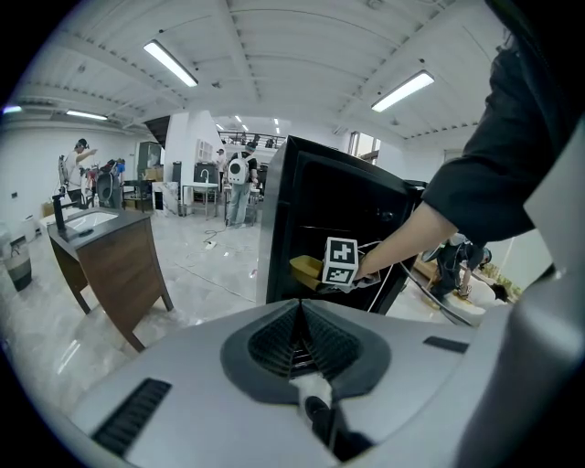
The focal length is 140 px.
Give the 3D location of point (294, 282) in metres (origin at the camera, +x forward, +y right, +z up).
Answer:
(0.458, 0.002, -0.172)

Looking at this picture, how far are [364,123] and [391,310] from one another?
3663 mm

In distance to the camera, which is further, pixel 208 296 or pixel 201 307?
pixel 208 296

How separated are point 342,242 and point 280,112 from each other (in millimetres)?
3644

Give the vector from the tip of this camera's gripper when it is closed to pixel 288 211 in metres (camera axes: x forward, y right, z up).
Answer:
(0.122, -0.018, 0.090)

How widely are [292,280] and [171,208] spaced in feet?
11.623

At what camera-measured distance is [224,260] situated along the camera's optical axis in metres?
1.565

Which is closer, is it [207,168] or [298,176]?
[298,176]

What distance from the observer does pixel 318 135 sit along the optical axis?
3731 millimetres

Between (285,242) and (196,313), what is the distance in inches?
44.12

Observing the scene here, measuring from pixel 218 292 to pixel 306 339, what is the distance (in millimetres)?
1309

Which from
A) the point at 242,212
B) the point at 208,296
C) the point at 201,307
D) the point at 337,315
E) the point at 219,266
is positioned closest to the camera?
the point at 337,315

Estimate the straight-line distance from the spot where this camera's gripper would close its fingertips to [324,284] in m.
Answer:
0.275

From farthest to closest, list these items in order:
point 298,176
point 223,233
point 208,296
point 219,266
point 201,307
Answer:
point 223,233
point 219,266
point 208,296
point 201,307
point 298,176

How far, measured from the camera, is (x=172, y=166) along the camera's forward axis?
7.901 feet

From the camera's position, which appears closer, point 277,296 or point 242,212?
point 277,296

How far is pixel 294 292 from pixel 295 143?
0.439 meters

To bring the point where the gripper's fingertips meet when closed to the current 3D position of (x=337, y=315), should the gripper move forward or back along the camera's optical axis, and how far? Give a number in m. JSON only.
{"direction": "back", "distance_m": 0.033}

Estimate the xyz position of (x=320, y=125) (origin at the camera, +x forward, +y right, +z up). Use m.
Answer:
(3.571, 0.805, 3.296)

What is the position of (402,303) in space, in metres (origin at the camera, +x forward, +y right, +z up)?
(1.275, 1.276, -0.826)

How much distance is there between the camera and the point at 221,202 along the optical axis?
10.651 feet

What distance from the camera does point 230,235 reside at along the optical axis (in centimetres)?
227.2

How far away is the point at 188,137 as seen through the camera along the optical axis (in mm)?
2349

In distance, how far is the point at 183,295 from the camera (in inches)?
37.18

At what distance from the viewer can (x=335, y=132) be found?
3.671 meters

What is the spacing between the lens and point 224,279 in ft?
4.202

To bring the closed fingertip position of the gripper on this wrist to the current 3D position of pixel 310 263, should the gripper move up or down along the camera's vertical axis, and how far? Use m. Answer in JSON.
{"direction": "down", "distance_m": 0.069}
